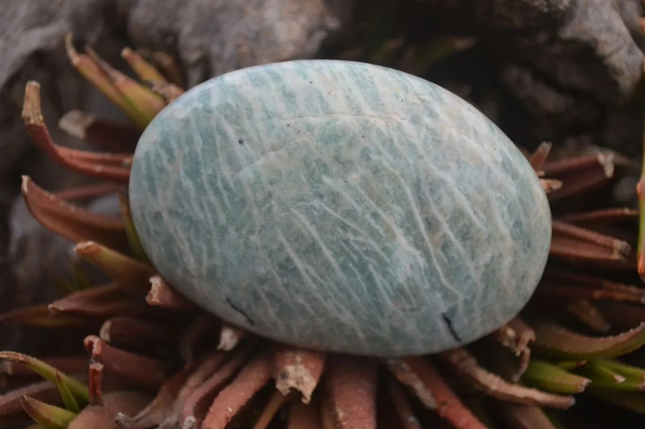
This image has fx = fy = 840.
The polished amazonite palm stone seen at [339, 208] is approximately five centimetres in width.
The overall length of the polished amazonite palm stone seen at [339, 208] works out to seven centimetres.
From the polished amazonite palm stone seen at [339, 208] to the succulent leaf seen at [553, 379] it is five centimetres.
